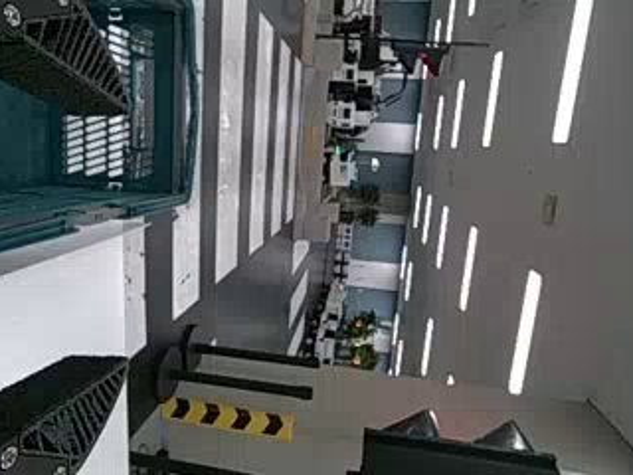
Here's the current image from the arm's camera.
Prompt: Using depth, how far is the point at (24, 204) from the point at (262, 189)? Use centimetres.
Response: roughly 422.2 cm

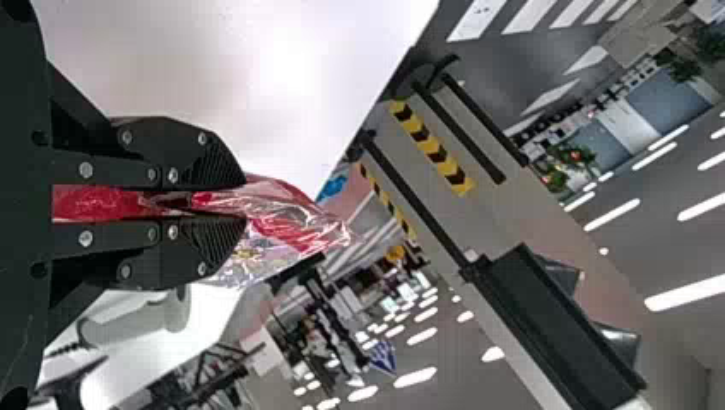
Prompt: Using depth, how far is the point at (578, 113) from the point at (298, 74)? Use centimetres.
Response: roughly 1220.9 cm

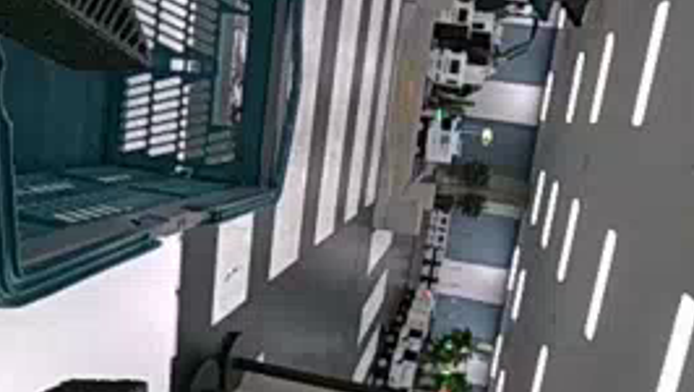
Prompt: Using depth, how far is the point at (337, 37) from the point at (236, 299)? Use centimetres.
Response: roughly 199.0 cm

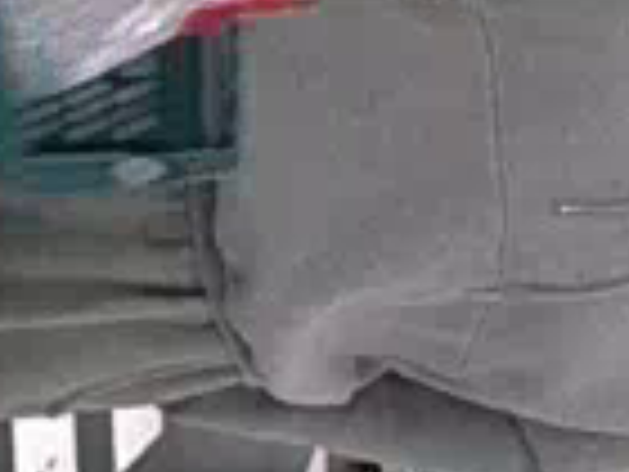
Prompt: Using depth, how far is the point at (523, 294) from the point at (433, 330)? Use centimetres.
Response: roughly 7.0 cm

